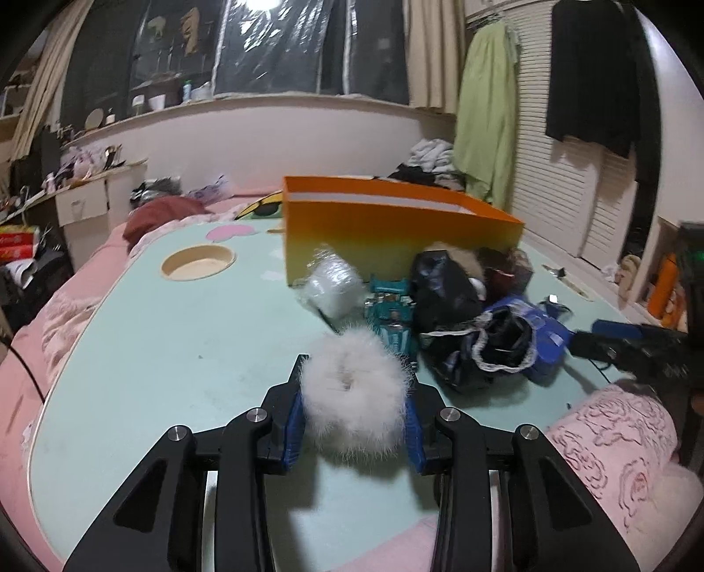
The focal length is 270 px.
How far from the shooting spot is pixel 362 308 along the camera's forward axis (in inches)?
7.36

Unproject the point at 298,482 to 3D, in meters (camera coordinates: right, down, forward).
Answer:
(-0.020, 0.073, 0.086)

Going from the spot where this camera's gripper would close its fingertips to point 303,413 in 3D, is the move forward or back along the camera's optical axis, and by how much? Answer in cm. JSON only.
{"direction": "back", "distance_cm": 4.1}

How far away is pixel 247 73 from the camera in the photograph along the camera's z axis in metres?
1.044

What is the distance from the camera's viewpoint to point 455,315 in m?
0.130

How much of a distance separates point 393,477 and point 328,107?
157.0cm

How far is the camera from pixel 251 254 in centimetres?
25.3

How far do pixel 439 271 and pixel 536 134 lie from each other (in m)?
1.268

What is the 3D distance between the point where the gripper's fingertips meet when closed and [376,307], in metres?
0.041

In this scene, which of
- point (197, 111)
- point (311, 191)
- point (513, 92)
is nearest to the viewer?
point (311, 191)

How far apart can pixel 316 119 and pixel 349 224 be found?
1.388m

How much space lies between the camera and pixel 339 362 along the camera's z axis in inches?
3.97

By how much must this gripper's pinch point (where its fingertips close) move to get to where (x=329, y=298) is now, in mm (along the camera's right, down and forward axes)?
(-12, -33, 37)

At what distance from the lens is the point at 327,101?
3.919 ft

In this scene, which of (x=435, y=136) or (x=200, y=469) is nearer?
(x=200, y=469)

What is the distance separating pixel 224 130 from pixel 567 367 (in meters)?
1.597

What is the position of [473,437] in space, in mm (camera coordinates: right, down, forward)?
(35, 41, 63)

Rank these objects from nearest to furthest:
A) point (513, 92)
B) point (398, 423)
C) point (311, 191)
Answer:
point (398, 423)
point (311, 191)
point (513, 92)

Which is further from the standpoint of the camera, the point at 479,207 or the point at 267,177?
the point at 267,177

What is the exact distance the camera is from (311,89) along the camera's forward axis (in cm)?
119.0

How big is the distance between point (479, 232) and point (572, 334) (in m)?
0.124

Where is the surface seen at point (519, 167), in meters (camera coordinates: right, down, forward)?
(0.802, -0.600, 0.996)

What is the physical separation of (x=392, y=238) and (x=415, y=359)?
10.1cm

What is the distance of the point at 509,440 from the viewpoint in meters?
0.065

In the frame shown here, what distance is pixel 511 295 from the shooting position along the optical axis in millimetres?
202

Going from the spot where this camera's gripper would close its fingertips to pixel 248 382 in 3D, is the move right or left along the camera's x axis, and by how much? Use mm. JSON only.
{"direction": "left", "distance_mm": 51}

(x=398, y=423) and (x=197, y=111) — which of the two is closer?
(x=398, y=423)
